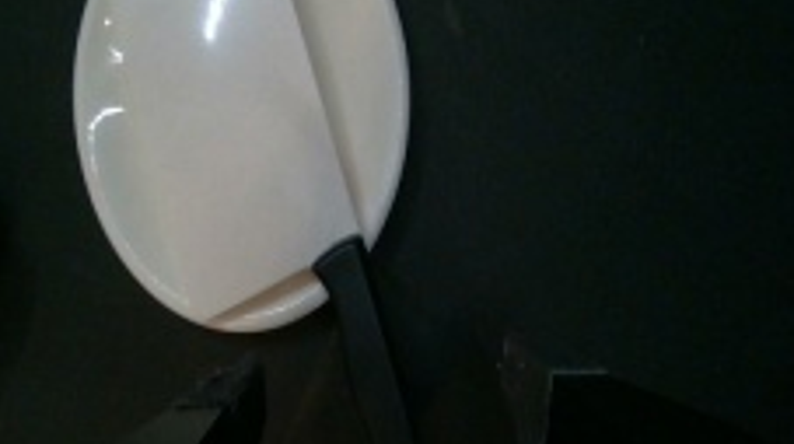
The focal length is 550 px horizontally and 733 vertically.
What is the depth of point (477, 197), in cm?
17.7
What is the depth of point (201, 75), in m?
0.17
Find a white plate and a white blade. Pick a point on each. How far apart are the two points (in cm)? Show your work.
White plate: pixel (138, 211), depth ≈ 17.4 cm
White blade: pixel (218, 19), depth ≈ 16.8 cm
Gap across the image ≈ 5.1 cm
Depth gap = 17.4 - 16.8 = 0.6 cm
Total distance = √(gap across the image² + depth gap²) = √(5.1² + 0.6²) = 5.1 cm
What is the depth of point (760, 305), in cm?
17.0
